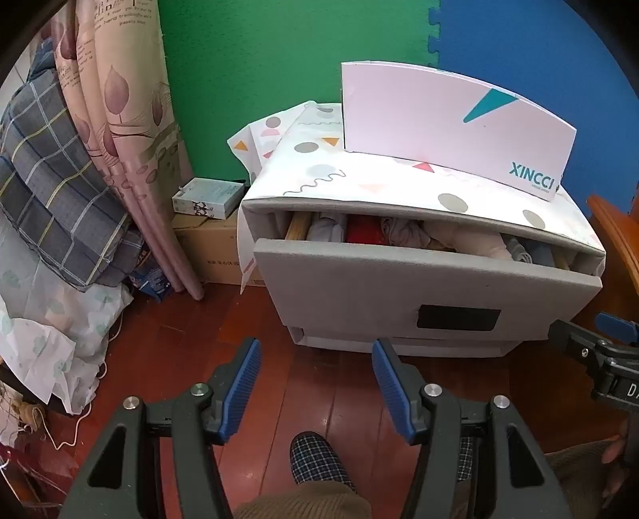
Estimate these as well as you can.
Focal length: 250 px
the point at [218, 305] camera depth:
27.4 in
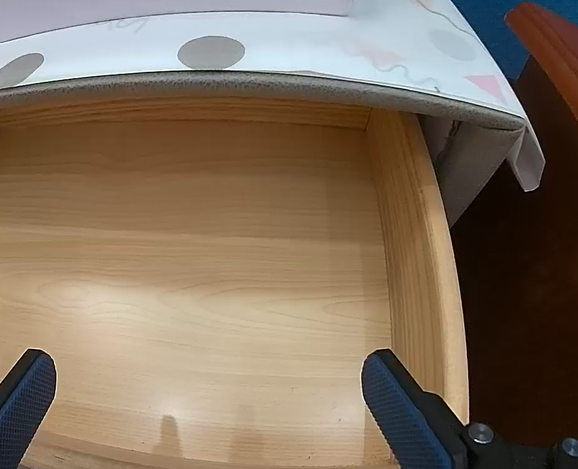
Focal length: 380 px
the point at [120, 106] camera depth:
12.0 in
